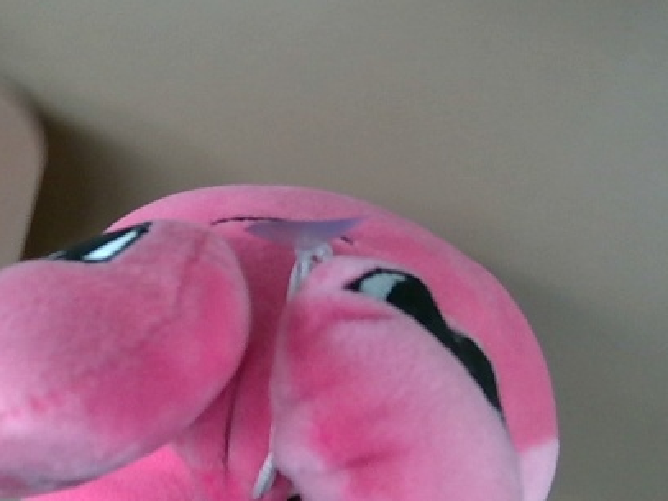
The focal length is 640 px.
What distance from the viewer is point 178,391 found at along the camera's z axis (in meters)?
0.10

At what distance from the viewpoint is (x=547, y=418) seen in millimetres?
203

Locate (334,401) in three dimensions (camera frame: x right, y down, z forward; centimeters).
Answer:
(0.0, 2.6, 10.7)

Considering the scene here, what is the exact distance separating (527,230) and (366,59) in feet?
0.50

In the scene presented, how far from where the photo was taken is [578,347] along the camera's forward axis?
447mm

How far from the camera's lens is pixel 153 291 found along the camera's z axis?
0.364 ft

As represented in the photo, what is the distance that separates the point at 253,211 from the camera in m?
0.20

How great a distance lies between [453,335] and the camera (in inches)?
4.74

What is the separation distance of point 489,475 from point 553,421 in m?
0.12

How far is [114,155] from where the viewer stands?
0.41 m

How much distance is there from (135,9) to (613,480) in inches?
18.50

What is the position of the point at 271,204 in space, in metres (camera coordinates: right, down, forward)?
(-0.020, -0.015, 0.205)

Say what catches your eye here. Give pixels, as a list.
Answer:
- bright pink plush toy [269, 376]

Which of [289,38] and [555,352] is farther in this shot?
[555,352]

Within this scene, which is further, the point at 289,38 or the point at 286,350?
the point at 289,38

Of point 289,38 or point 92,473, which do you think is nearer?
point 92,473

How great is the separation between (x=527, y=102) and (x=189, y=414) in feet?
1.13

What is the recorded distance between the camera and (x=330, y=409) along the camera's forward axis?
4.18 inches
